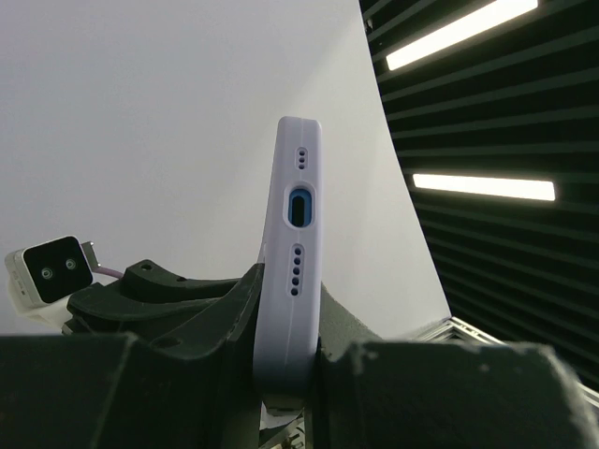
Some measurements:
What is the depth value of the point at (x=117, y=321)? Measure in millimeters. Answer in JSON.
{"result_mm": 228}
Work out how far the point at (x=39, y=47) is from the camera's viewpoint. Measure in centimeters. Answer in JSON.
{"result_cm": 65.3}
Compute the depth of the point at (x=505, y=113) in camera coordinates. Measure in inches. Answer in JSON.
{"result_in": 79.4}
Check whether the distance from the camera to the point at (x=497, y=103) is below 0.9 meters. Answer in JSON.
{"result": false}
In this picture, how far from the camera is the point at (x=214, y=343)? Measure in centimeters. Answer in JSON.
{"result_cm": 7.1}
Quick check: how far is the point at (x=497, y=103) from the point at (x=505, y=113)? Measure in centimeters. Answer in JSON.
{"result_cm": 7.6}
